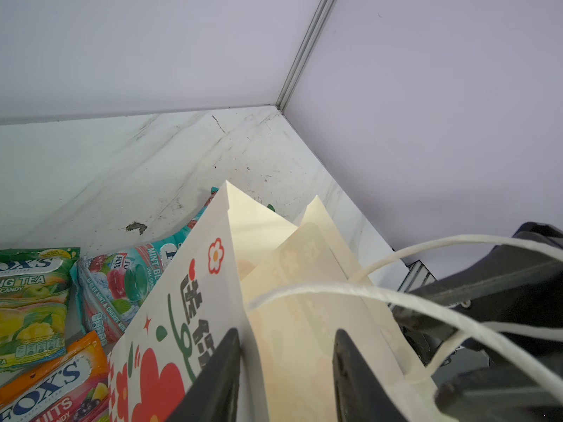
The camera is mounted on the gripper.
- If the gripper were moved to the right, would it end up farther from the teal mint pouch at (122, 288)?
= Yes
- Toward the teal mint pouch at (122, 288): must the green Spring Tea pouch at (12, 303) shift left or right in the frame?
= right
- After the gripper moves 38 centimeters in its pointing direction, are the fingertips beyond the point level with the green Spring Tea pouch at (12, 303)?
= Yes
